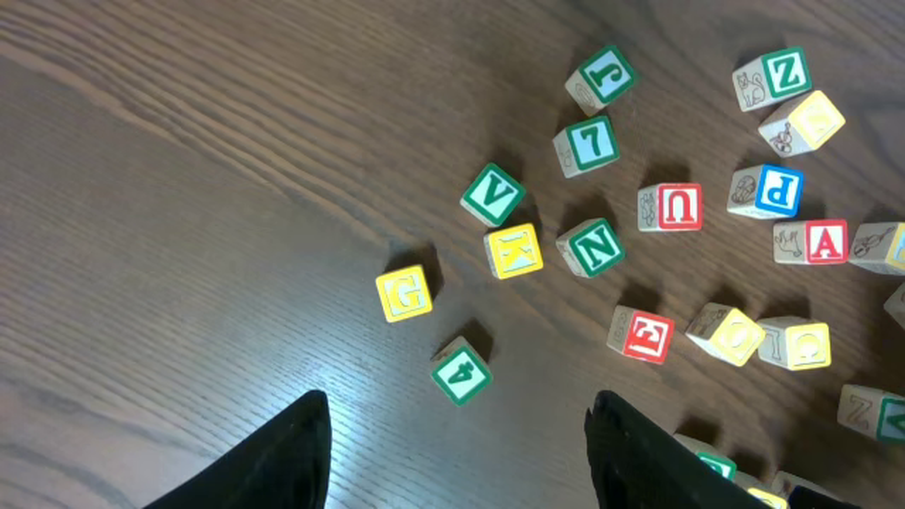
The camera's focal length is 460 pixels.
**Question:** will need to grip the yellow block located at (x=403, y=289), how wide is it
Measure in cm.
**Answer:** 3.1

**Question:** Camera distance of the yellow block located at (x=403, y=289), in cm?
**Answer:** 29.0

